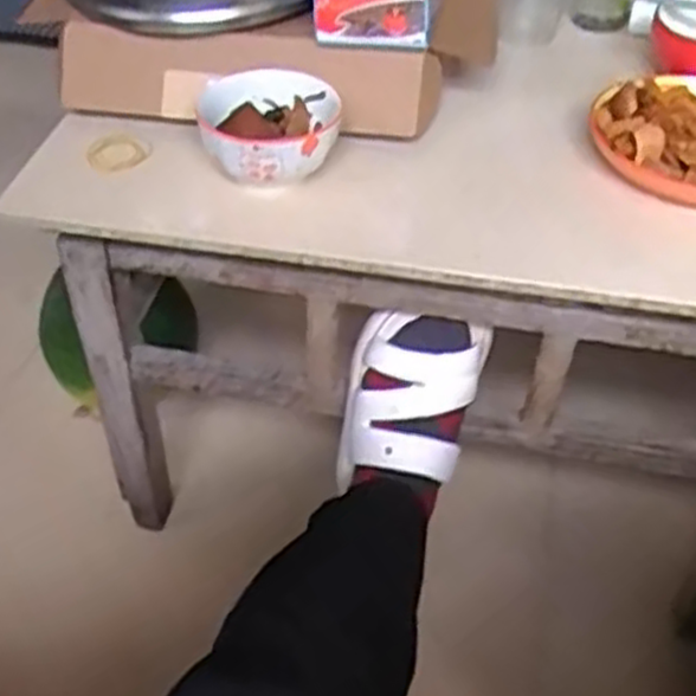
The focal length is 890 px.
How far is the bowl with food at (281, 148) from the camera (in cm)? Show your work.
Opposite edges: (196, 119), (340, 119)
Physical size ≈ 13.4 cm
Size in pixels = 340 − 196 = 144 px
Distance = focal length × physical size / size in pixels = 890 × 13.4 / 144 = 82.8 cm
